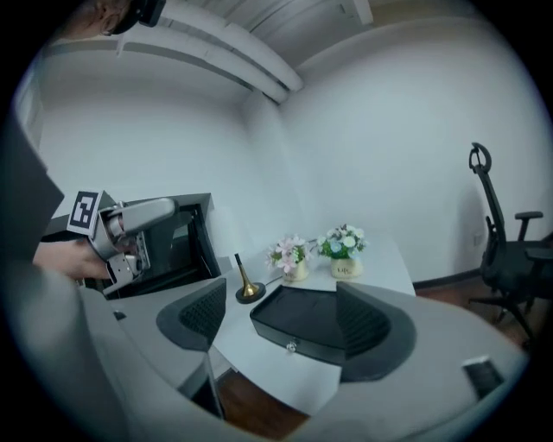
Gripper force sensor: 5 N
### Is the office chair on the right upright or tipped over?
upright

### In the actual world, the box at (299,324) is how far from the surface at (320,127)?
1428 millimeters

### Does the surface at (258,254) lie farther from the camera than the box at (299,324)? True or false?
true

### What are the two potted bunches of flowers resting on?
the white table

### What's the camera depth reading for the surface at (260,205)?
1278 millimeters

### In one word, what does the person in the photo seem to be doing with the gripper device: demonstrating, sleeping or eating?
Demonstrating

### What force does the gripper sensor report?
5 N

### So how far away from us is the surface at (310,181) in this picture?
1250 millimeters

